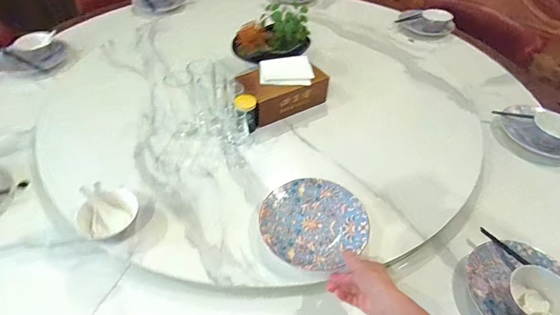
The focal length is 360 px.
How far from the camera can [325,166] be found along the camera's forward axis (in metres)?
0.818

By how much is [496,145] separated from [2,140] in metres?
1.242

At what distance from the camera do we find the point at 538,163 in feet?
2.960

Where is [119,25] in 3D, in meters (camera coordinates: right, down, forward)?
(-0.590, -0.485, 1.307)

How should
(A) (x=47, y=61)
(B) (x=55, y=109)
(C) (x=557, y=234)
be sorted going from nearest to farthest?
(C) (x=557, y=234) → (B) (x=55, y=109) → (A) (x=47, y=61)

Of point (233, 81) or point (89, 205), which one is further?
point (233, 81)

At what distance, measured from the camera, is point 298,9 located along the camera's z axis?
3.519 ft

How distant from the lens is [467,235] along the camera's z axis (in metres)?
0.734

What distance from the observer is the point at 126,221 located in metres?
0.687

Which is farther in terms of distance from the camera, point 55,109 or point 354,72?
point 354,72

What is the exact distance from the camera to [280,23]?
94.5cm

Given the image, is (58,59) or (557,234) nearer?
(557,234)

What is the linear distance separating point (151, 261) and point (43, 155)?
398 millimetres

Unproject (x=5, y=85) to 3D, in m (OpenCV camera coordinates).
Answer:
(-0.814, -0.213, 1.054)

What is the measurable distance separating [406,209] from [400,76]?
499 mm

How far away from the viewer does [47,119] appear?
0.939 metres

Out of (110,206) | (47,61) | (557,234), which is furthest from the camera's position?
(47,61)

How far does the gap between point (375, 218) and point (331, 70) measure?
61.0 cm

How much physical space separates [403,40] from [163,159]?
0.986 meters

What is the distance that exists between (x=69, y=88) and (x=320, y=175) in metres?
0.794

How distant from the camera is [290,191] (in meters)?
0.737

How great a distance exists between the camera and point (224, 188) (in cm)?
77.1

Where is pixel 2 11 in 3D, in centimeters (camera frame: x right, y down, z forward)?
(-136.7, -71.9, 175.2)
